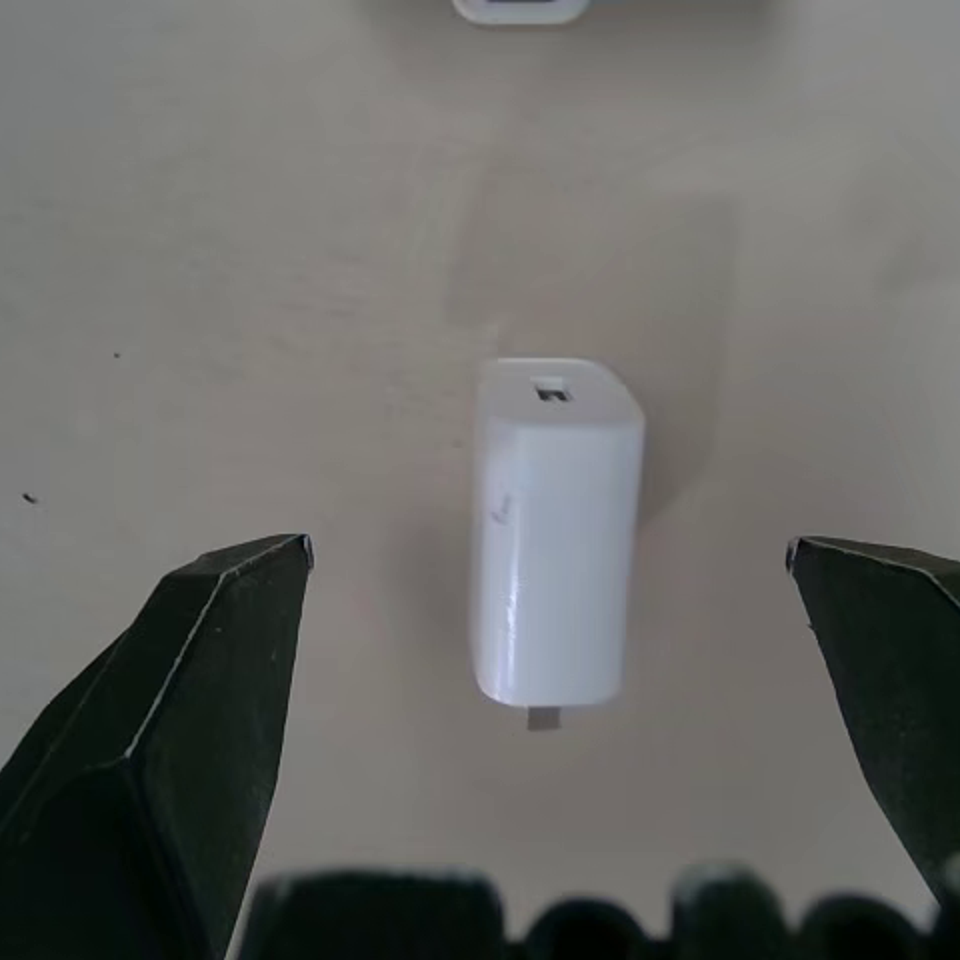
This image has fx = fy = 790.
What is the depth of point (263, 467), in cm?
14.4
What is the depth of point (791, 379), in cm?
14.7
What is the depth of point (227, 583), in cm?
7.8
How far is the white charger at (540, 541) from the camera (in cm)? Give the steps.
Physical span ~ 2.4 cm
Edges: (472, 539), (632, 545)
Span in pixels = sqrt((632 - 472)**2 + (545 - 539)**2) = 160 px
Depth = focal length * physical span / span in pixels = 790 * 2.4 / 160 = 11.8 cm
